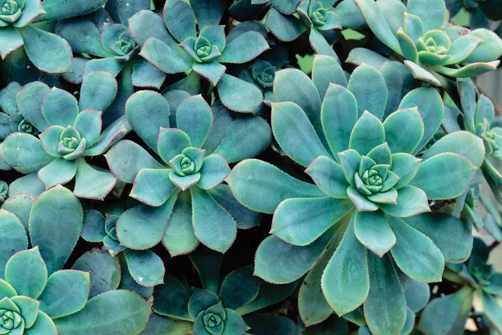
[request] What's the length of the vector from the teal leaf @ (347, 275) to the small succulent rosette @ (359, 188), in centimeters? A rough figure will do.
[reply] 5cm
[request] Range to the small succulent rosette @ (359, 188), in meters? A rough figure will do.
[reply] 0.50m
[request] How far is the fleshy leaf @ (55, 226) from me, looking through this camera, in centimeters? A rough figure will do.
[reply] 49cm
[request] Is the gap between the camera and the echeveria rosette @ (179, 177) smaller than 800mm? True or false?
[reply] true
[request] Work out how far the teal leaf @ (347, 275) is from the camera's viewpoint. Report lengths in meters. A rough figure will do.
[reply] 0.49m
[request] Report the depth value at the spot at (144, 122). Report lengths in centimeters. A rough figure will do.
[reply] 51cm
